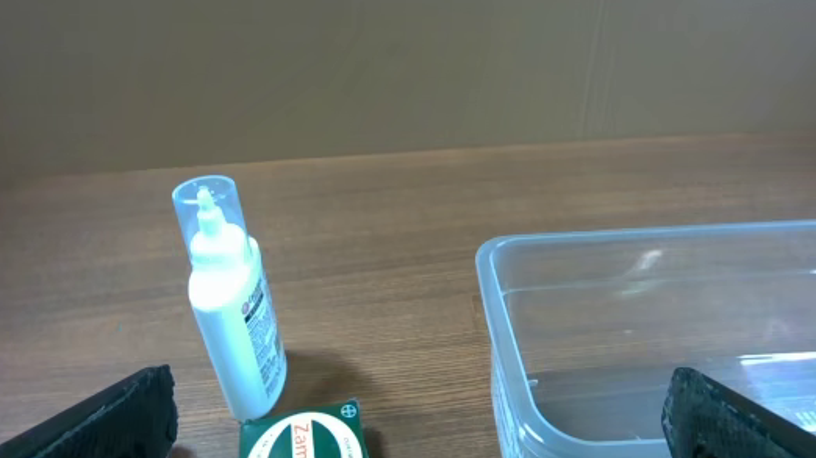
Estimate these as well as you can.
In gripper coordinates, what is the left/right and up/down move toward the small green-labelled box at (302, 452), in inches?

Left by 2 in, down by 5 in.

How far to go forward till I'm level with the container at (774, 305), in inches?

Approx. 7 in.

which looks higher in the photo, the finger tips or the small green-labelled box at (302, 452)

The finger tips.

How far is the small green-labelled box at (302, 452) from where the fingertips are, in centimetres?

About 18 cm.

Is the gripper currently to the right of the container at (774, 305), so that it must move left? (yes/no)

No.

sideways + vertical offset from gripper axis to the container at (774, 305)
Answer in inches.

Right by 8 in, down by 4 in.

